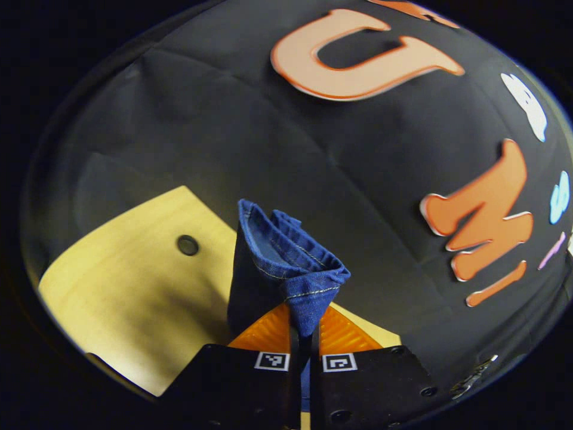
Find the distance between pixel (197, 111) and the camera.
approx. 35.4 centimeters
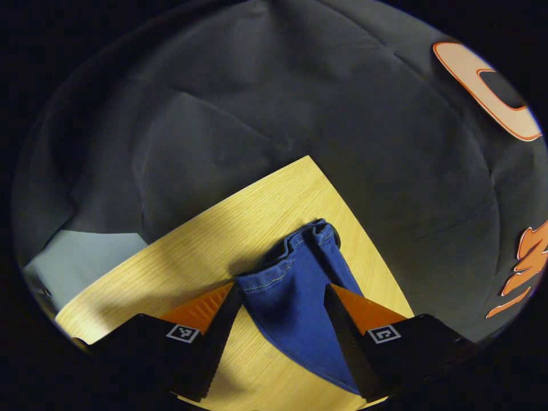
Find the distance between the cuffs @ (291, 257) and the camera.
approx. 17.5 centimeters
